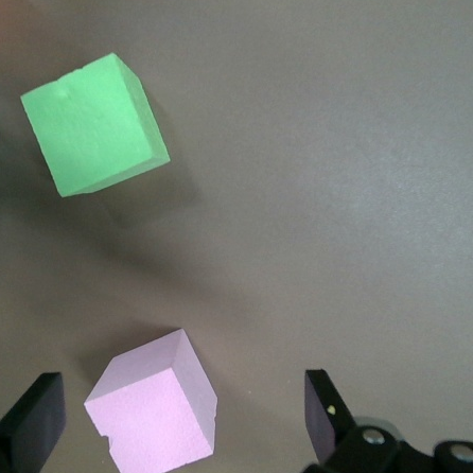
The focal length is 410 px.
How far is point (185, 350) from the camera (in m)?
0.28
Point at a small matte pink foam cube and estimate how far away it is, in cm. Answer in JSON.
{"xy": [152, 415], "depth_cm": 23.8}
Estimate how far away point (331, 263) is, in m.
0.28
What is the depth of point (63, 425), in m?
0.15
